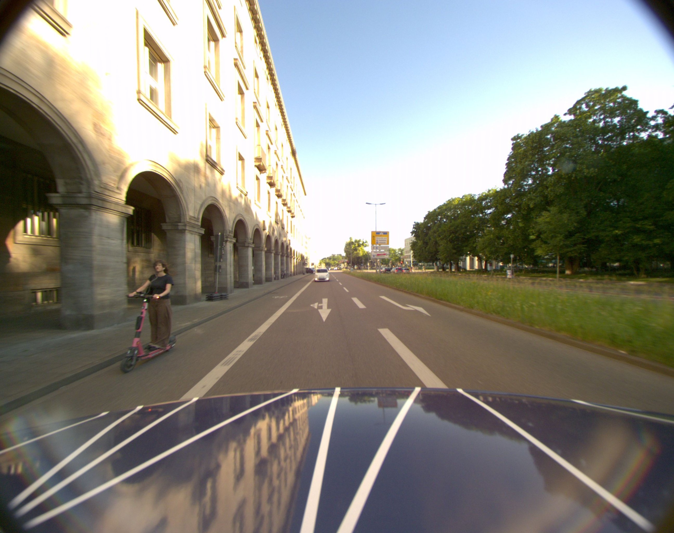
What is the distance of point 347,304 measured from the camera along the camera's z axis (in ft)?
34.8

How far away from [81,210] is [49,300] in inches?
202

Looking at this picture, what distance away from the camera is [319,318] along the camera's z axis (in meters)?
7.73

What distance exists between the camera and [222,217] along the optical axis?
12.2m

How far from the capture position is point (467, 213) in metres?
40.8

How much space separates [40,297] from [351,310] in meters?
9.93

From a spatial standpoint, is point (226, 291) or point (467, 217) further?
point (467, 217)

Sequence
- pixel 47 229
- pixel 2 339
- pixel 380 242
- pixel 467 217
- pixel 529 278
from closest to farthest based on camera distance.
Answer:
1. pixel 2 339
2. pixel 47 229
3. pixel 380 242
4. pixel 529 278
5. pixel 467 217

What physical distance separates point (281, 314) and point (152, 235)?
8.74m

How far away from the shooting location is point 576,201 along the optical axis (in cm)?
2398

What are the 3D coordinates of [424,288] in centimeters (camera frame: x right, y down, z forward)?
(416, 93, 1147)

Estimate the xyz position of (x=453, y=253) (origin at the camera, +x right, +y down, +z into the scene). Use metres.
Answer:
(22.49, -3.04, 46.02)

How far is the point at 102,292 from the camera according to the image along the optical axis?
5.67 m

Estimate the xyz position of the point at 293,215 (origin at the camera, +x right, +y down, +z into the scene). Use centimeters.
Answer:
(-683, -809, 3575)

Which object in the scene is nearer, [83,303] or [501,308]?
[83,303]

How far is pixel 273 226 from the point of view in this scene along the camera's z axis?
78.7 ft

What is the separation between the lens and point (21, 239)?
6.95 meters

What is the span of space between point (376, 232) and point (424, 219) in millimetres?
39793

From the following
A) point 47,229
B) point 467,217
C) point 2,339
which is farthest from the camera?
point 467,217

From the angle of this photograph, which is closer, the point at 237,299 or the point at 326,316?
the point at 326,316

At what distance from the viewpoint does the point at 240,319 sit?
8.00 m

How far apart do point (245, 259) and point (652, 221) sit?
3433 centimetres

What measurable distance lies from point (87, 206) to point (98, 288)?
188 centimetres
